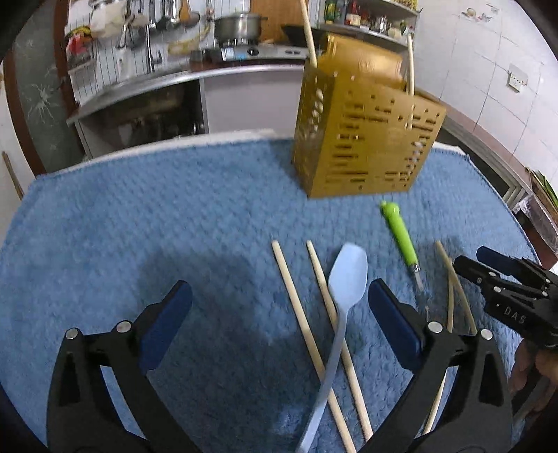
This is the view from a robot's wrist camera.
Checking: how far is the pale blue spoon from my camera right now? If it isn't there, say "unknown".
161 mm

Find the blue mat. Give the pixel, then the depth in millimeters. If it isn't there, say "unknown".
x=140, y=209, 197 mm

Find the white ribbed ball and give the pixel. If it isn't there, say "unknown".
unknown

How far is pixel x=194, y=58 from pixel x=290, y=282?
1393 mm

the depth at pixel x=189, y=336?
128 mm

